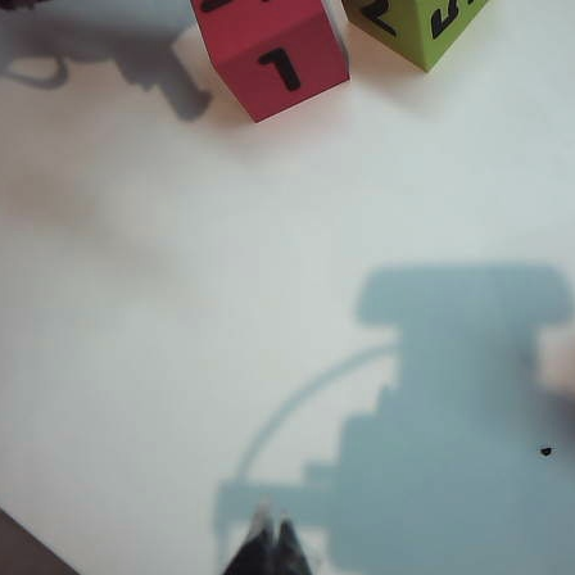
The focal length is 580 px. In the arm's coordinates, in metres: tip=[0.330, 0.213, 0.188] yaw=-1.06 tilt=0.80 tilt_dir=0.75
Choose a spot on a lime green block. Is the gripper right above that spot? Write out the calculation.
Lime green block: pixel (419, 28)
Going straight down, the gripper lands at: (398, 479)
Error right in the image: about 0.014 m
Error up in the image: about 0.178 m
Image right, in the arm's axes = (cos(yaw), sin(yaw)) = (cos(-1.06), sin(-1.06)) = (0.489, -0.872)
Image up, in the arm's axes = (-sin(yaw), cos(yaw)) = (0.872, 0.489)
Move = error right * image right + error up * image up = 0.014 * (0.489, -0.872) + 0.178 * (0.872, 0.489) = (0.162, 0.075) m
Target = tip + move = (0.330, 0.213) + (0.162, 0.075) = (0.492, 0.288) m
Distance to move = sqrt(0.162^2 + 0.075^2) = 0.179 m
Lined up (within 0.02 m)? 0.179 >= 0.02, so no
